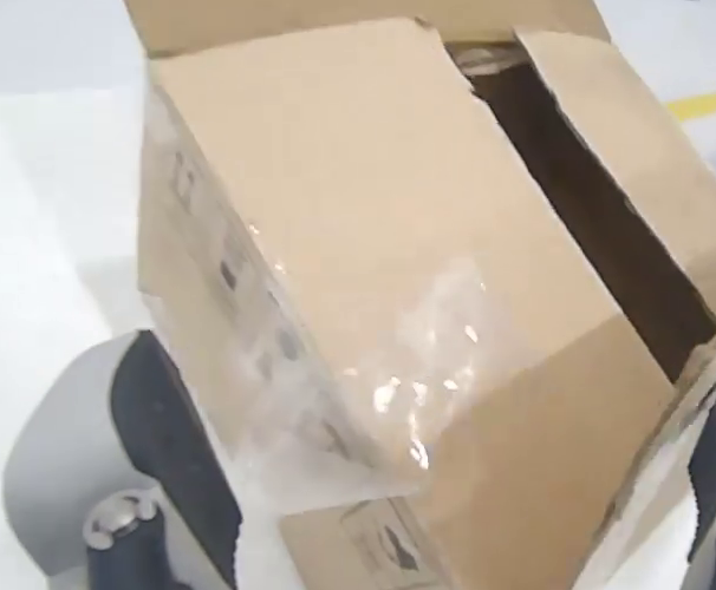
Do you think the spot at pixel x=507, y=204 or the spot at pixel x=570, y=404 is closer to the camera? The spot at pixel x=570, y=404
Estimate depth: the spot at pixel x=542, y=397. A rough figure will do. 18 cm
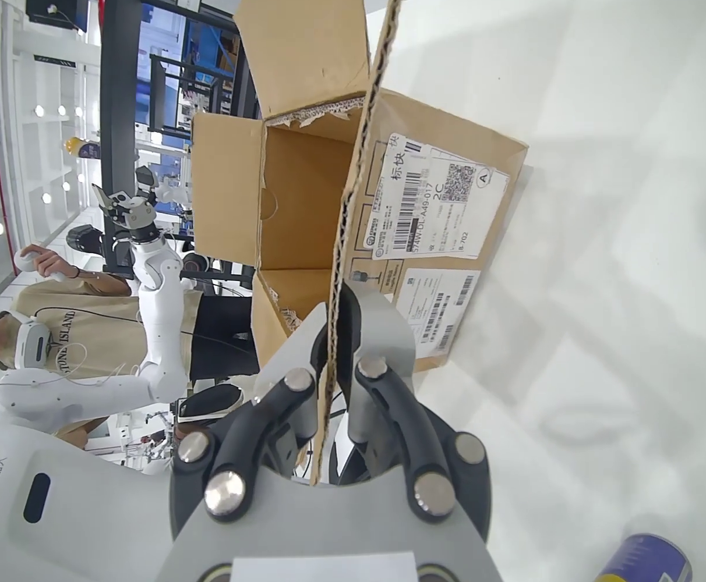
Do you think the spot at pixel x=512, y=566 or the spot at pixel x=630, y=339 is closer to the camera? The spot at pixel x=630, y=339
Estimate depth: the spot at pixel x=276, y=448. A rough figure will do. 8 cm
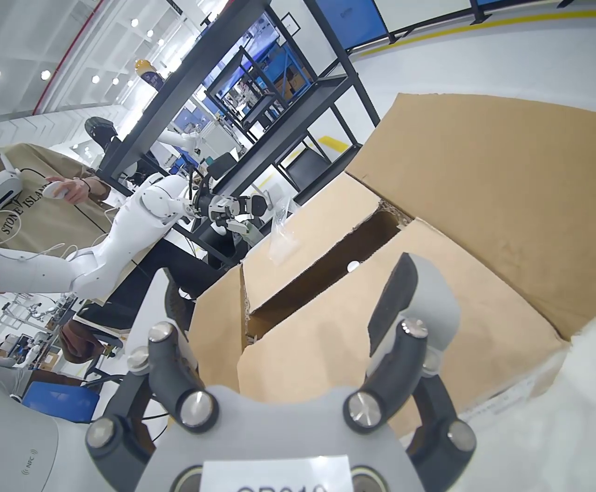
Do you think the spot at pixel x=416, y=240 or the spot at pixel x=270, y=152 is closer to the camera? The spot at pixel x=416, y=240
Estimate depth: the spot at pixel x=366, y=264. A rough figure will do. 20 cm
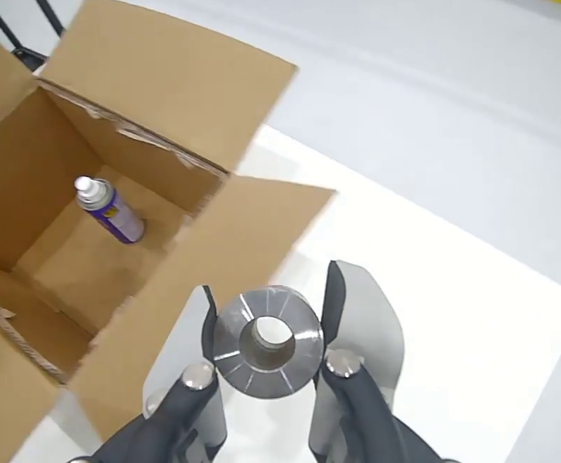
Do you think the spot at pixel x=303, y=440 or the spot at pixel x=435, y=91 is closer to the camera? The spot at pixel x=303, y=440
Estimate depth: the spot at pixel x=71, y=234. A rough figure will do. 50 cm
